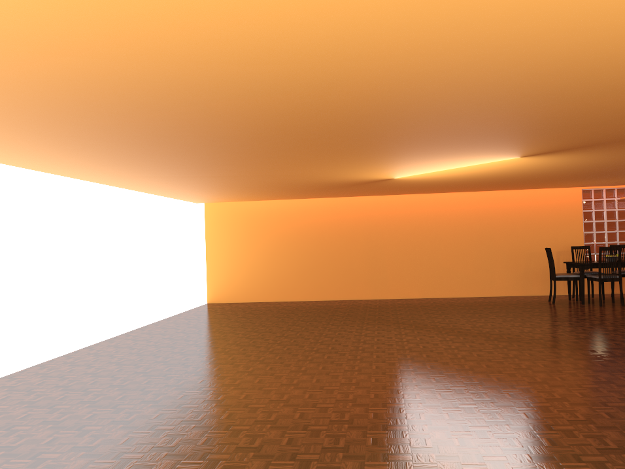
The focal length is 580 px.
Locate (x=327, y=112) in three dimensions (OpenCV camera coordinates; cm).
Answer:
(9, -69, 325)

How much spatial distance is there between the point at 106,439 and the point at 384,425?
1458 millimetres

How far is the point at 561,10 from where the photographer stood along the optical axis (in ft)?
6.18

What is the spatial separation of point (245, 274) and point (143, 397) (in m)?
6.19

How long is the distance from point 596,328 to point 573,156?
1854mm

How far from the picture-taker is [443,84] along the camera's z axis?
275cm

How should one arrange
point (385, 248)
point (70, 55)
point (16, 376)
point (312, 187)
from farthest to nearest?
point (385, 248) > point (312, 187) > point (16, 376) > point (70, 55)

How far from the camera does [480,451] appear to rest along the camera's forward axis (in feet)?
8.71

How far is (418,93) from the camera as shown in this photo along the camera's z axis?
2904mm

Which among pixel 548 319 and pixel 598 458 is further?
pixel 548 319

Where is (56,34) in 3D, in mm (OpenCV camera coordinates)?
(-863, -673, 1966)

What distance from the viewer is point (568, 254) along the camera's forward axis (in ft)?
30.8

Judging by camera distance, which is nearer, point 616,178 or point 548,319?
point 548,319

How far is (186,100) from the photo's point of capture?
2890mm

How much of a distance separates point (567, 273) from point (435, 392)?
5.76m

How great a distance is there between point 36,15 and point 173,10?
1.39ft

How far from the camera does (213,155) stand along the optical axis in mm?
4656

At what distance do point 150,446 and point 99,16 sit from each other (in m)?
2.05

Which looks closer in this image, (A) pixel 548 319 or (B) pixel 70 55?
(B) pixel 70 55

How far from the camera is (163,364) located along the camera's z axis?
4951 mm

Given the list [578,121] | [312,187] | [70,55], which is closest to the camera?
[70,55]

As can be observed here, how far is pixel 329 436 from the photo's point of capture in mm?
2942

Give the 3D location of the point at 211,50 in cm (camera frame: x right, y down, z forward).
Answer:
(-38, -69, 217)
